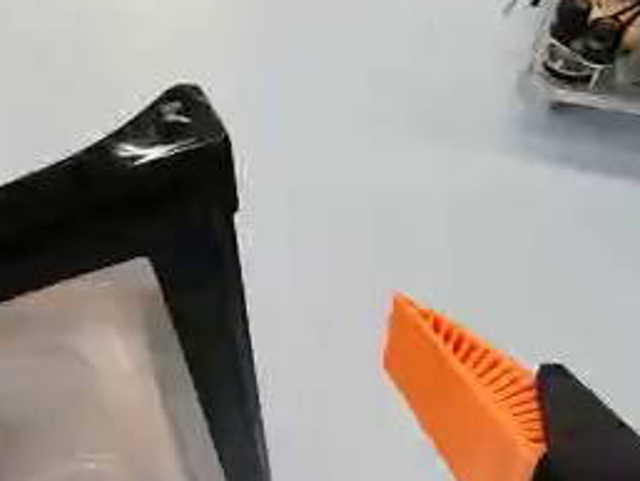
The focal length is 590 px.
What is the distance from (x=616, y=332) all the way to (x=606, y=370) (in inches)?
2.77

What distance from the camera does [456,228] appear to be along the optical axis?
3.907 feet

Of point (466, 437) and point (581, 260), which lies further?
point (581, 260)

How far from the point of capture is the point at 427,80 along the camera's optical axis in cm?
144.8

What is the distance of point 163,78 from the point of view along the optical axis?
1.476 m

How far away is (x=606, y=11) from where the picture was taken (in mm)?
1236

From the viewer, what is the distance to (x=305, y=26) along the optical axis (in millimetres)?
1601

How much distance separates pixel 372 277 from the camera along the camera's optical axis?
1.115m

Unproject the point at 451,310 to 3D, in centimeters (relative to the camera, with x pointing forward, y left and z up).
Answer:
(108.4, -20.3, -11.0)

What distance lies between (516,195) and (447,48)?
473mm

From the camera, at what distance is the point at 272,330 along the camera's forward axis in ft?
3.411

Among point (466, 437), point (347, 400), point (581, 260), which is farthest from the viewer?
point (581, 260)

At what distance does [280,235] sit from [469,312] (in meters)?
0.342

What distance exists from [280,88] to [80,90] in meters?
0.528

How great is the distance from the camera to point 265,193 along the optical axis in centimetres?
123.1

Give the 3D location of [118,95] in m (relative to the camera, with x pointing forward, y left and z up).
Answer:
(1.438, 0.510, 0.369)

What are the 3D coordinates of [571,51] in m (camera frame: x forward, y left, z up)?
(1.287, -0.473, 0.374)

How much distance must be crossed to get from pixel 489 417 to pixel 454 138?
1.233 meters

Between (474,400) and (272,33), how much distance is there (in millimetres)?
1556

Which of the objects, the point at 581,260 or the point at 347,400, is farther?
the point at 581,260

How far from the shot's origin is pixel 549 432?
0.140 metres

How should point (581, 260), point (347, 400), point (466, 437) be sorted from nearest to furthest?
point (466, 437) < point (347, 400) < point (581, 260)
